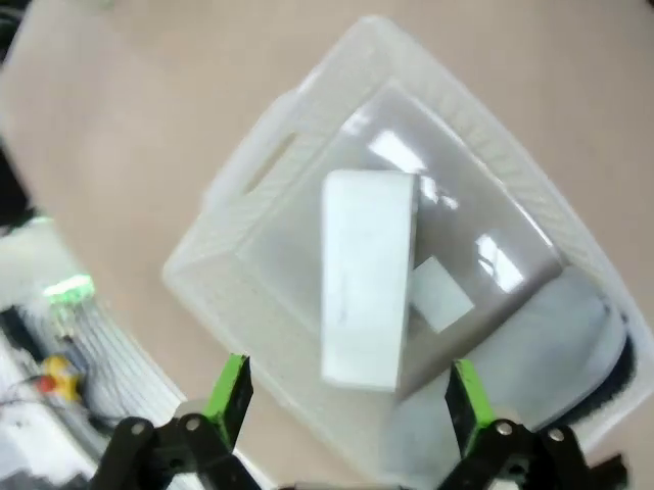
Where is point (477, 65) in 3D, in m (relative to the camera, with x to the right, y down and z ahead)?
(0.106, -0.128, 0.212)

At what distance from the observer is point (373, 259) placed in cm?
21.4

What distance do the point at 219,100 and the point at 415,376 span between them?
28.0 centimetres

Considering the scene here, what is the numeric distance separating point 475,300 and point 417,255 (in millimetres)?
54

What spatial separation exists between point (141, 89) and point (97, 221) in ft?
0.563

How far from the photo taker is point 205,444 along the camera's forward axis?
3.37 inches

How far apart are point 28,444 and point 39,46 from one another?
2.599ft

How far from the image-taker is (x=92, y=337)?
0.592m

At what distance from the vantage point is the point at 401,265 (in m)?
0.210

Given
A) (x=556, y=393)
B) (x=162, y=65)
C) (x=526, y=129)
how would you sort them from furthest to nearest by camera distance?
(x=162, y=65) → (x=526, y=129) → (x=556, y=393)

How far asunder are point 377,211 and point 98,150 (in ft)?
1.129

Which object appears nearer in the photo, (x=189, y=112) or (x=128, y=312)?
(x=189, y=112)

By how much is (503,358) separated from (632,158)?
165 mm

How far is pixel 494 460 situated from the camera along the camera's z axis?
0.260ft

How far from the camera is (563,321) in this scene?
18.4 centimetres

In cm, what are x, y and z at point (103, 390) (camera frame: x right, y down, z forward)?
(-43.7, 27.1, 63.4)

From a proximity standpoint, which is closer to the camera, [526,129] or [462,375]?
[462,375]

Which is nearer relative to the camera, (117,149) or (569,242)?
(569,242)

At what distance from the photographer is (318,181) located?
277 millimetres

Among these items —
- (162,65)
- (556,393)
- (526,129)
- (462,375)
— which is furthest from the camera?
(162,65)

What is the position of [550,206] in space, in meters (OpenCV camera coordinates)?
(0.155, -0.034, 0.216)

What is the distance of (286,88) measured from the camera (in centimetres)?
26.8

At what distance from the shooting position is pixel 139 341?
1.375 ft
